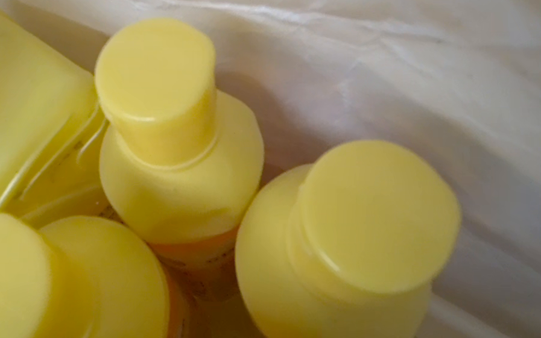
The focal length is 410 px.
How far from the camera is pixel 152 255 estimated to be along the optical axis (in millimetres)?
119

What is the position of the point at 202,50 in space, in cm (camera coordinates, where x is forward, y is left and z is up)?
(8.9, 1.6, 2.5)

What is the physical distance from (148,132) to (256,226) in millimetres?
42

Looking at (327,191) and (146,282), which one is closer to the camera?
(327,191)

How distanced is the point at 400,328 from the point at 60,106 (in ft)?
0.356

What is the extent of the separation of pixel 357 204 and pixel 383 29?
0.159 feet

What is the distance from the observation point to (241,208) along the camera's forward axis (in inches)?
4.74

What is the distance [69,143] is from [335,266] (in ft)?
0.282

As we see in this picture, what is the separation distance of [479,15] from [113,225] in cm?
10.4

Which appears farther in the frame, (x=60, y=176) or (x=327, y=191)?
(x=60, y=176)

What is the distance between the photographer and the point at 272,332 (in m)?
0.111

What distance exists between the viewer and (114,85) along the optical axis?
3.37 inches

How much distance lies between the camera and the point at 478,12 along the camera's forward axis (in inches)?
3.62

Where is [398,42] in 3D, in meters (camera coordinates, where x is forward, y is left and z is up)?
(0.108, -0.031, 0.030)

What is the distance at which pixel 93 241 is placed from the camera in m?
0.106

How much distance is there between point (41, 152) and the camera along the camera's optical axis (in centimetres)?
10.9

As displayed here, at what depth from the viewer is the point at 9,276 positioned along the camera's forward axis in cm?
6.9

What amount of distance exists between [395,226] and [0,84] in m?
0.107

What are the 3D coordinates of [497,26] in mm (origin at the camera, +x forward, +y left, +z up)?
(92, -45, 27)

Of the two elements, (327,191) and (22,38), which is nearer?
(327,191)

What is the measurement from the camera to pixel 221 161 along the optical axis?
11.1 cm
